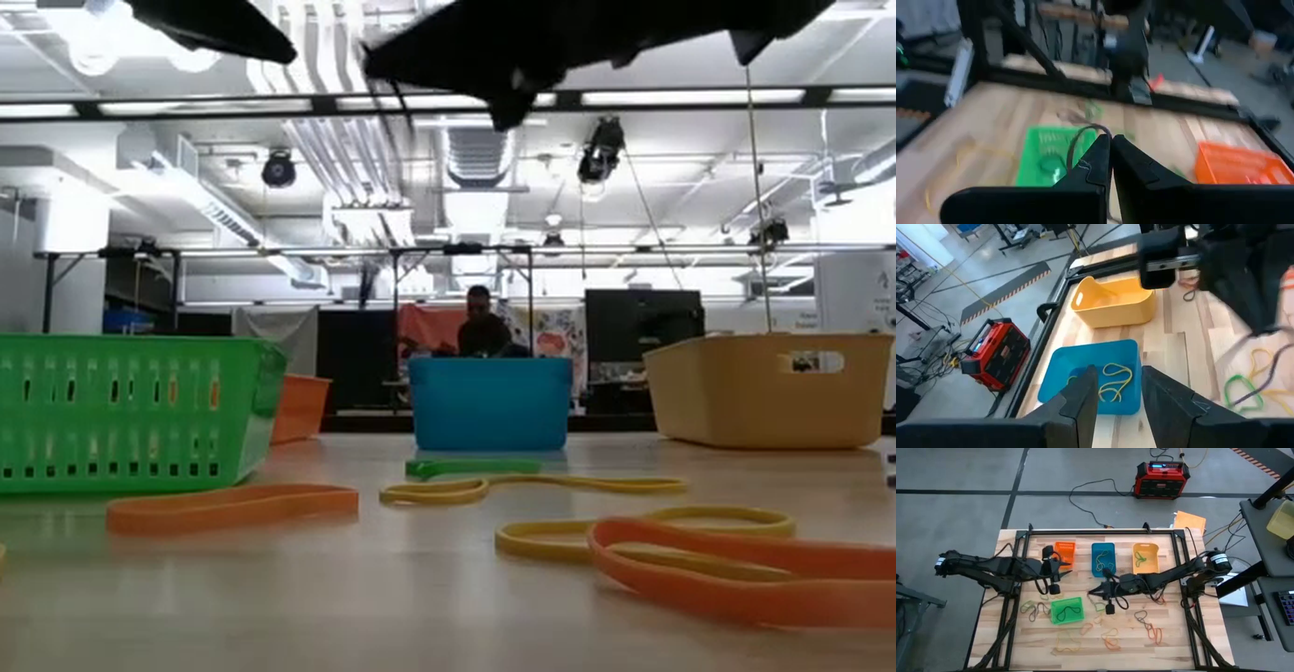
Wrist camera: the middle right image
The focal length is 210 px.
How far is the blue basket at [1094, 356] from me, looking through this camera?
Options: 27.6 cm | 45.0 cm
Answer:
45.0 cm
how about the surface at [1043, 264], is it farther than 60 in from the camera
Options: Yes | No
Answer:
Yes
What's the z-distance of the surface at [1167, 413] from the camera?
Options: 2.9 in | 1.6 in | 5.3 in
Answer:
2.9 in
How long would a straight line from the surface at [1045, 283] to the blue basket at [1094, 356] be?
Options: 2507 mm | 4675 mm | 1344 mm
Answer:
2507 mm
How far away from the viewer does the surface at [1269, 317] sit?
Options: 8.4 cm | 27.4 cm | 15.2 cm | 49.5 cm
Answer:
15.2 cm
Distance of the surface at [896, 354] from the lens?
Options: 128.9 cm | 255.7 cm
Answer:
255.7 cm
